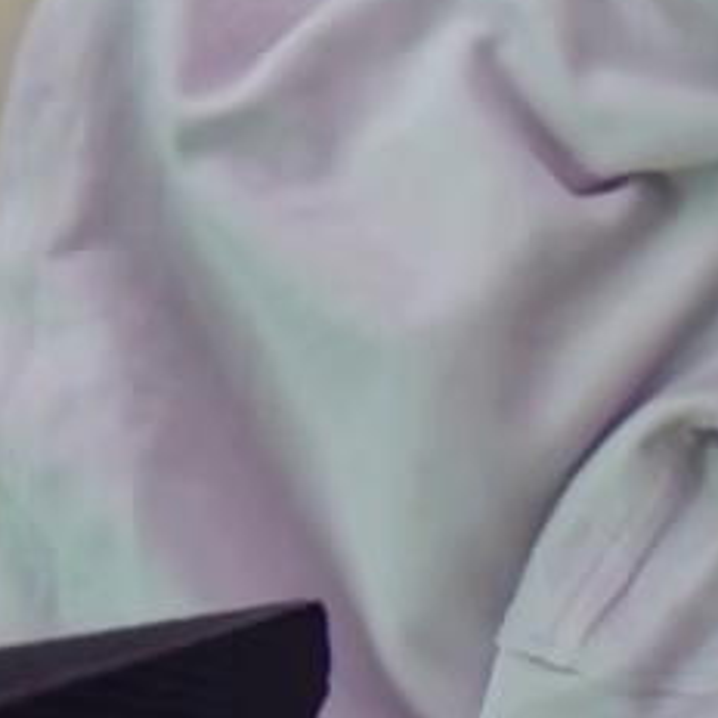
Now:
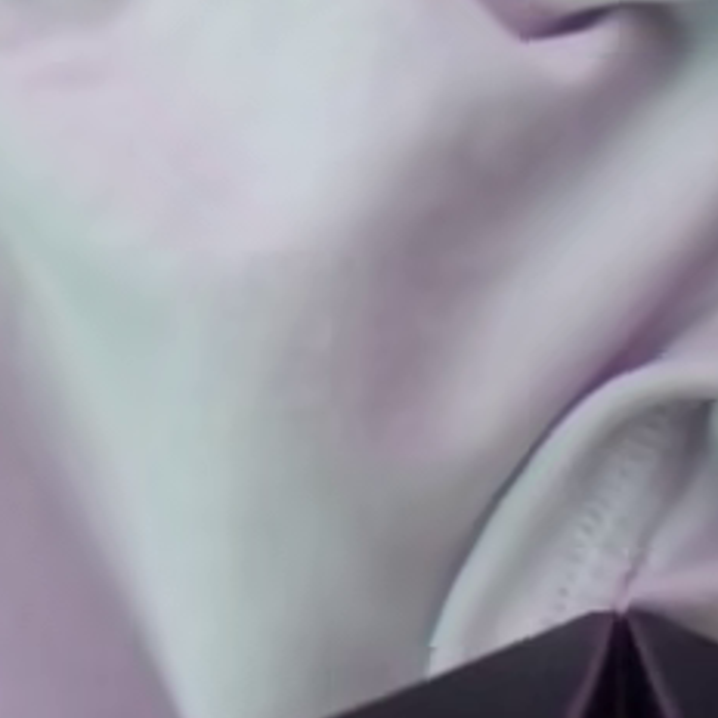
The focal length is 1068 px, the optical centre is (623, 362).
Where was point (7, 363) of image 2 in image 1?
[254, 391]
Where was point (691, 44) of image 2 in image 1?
[680, 197]
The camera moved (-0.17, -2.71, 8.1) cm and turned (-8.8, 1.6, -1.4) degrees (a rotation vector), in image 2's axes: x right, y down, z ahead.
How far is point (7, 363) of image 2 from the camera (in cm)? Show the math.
In image 1: (254, 391)
Lens distortion: too large to triangulate
Depth by eye ≈ 11.6 cm
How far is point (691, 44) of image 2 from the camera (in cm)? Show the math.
In image 1: (680, 197)
Lens distortion: too large to triangulate
Depth by eye ≈ 12.9 cm
